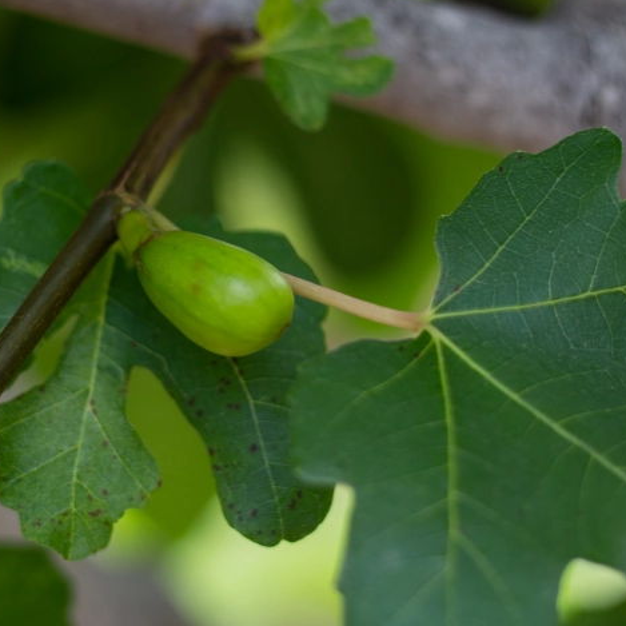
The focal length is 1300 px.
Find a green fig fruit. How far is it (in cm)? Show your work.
Position in the image: (208, 286)
Opposite edges: (116, 228), (280, 333)
Size in pixels = √((280 − 116)² + (333 − 228)²) = 195 px
Real size ≈ 3.1 cm
Depth = focal length × real size ÷ size in pixels = 1300 × 3.1 ÷ 195 = 20.7 cm
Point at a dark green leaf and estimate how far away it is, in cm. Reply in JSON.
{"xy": [88, 379], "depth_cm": 22.3}
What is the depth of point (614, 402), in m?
0.210
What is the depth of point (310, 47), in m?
0.259
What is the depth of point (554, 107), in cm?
28.3
